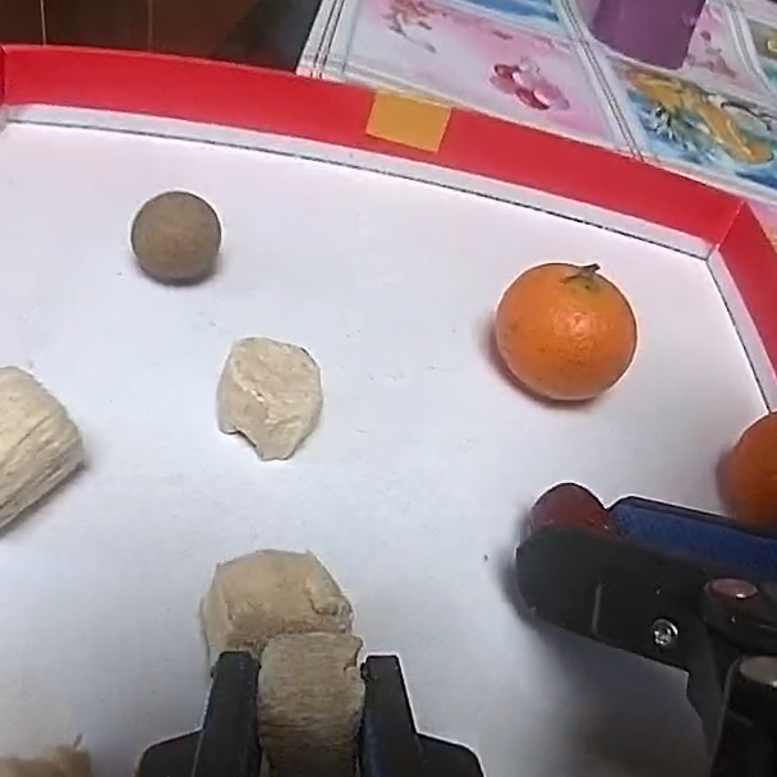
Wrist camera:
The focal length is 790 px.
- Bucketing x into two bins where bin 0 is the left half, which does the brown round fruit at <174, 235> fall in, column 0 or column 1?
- column 0
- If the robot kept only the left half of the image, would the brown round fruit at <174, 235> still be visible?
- yes
